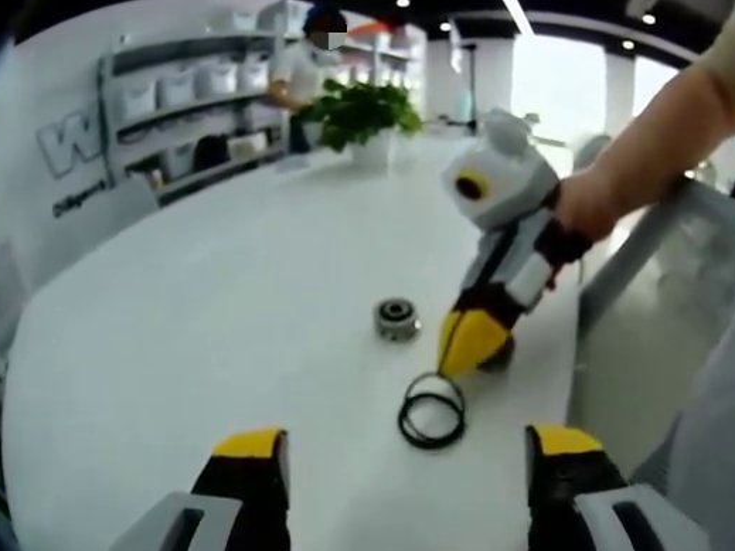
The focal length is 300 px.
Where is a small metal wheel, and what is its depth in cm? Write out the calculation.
Position in the image: (397, 322)
Endpoints: (374, 320), (419, 320)
Size in the image = 419 - 374 = 45 px
Actual size ~ 4.0 cm
Depth = focal length * actual size / size in the image = 300 * 4.0 / 45 = 26.7 cm
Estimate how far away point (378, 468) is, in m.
0.17
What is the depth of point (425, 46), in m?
3.90
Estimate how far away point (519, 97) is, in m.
4.03
